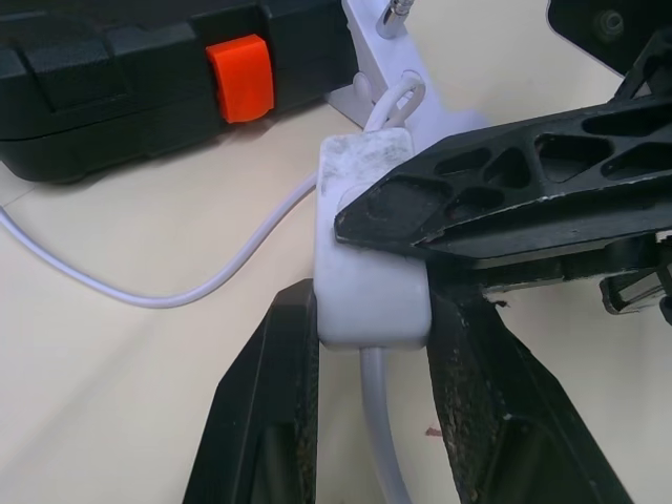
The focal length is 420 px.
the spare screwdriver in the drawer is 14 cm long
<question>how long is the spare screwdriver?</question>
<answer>14 cm</answer>
<question>Of the point at [265, 290] and the point at pixel [368, 252], which sits deeper in the scene?</question>
<answer>The point at [265, 290].</answer>
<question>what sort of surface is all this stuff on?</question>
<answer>a smooth, cream-coloured surface</answer>
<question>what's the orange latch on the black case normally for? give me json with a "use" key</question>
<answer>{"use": "holding the case shut"}</answer>
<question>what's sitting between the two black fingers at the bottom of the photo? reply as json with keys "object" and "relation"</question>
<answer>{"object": "white rectangular block", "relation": "between the two black fingers"}</answer>
